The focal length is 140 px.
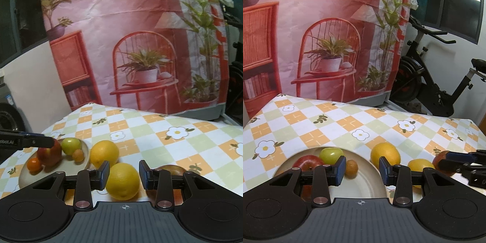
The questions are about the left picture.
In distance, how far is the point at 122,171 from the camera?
193 mm

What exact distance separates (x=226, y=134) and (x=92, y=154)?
317 mm

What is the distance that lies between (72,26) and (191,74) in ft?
2.728

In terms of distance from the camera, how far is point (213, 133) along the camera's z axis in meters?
0.289

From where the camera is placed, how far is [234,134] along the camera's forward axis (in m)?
0.263

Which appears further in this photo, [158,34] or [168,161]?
[158,34]

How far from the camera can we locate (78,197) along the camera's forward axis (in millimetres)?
61

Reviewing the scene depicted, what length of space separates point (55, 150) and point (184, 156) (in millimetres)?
281

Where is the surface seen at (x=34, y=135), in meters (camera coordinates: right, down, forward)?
(-0.131, 0.020, 0.181)

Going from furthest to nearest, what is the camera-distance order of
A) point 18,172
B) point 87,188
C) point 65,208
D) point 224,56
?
point 224,56
point 18,172
point 87,188
point 65,208

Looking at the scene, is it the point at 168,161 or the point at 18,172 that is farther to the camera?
the point at 18,172

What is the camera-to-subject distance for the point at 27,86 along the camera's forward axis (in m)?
1.029

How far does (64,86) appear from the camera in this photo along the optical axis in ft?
2.611

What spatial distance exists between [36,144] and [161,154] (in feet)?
0.773

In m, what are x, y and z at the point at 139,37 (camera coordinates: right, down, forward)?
(0.102, -0.502, 0.716)

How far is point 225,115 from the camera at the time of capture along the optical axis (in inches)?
39.94

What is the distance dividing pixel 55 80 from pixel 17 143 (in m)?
1.067

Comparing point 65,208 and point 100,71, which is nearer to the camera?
point 65,208

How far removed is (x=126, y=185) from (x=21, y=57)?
1333 mm

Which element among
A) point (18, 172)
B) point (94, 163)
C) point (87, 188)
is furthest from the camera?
point (18, 172)

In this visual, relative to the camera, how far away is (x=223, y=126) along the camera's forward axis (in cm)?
30.3

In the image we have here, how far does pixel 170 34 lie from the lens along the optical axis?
71.6 centimetres

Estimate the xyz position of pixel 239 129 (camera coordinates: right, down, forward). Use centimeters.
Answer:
(31.5, 1.5, 27.3)
